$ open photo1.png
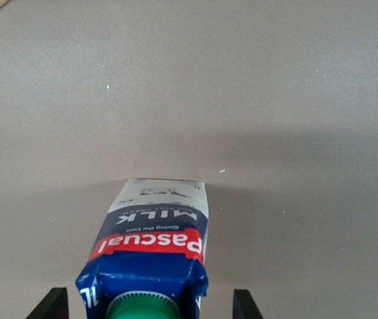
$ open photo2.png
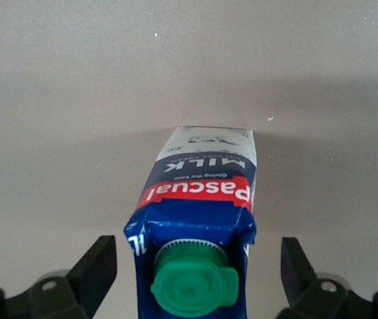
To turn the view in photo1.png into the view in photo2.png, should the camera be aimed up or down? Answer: Down.
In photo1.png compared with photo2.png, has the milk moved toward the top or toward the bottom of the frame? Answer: Toward the bottom.
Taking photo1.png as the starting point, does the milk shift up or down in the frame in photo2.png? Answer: Up.
